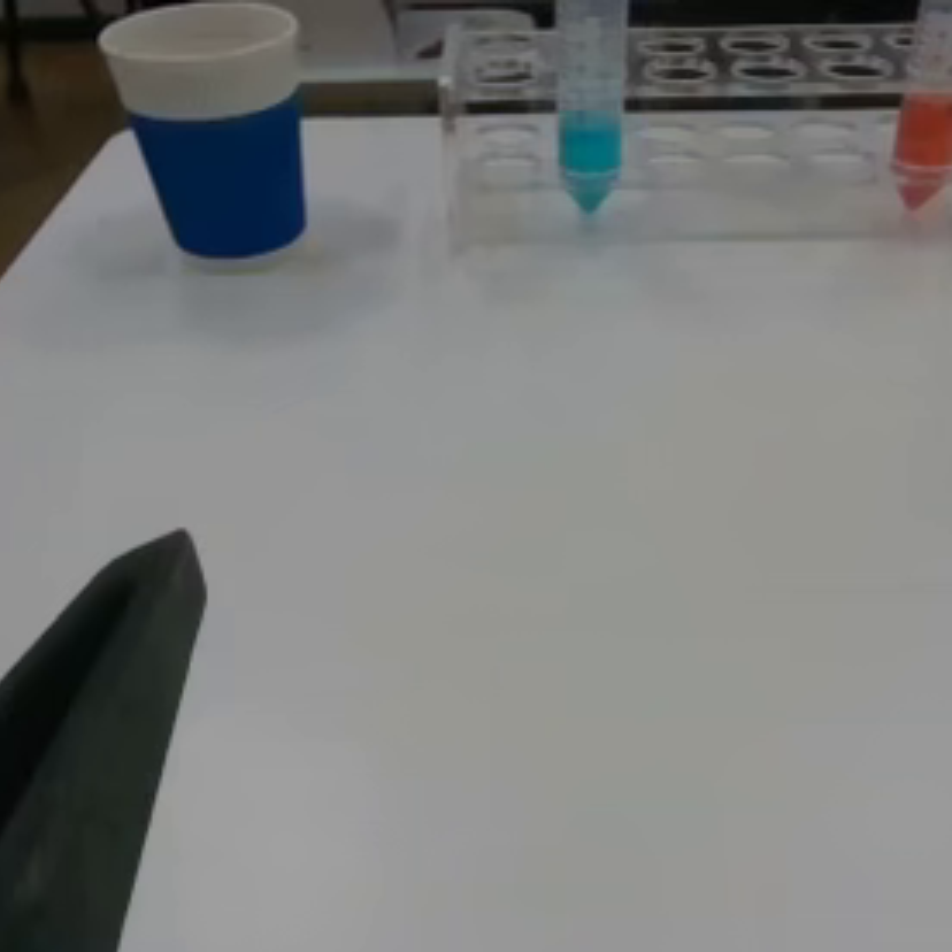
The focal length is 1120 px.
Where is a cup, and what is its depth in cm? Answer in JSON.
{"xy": [201, 56], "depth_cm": 41.3}
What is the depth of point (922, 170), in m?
0.478
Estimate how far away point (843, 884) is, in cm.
25.9
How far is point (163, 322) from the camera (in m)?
0.453
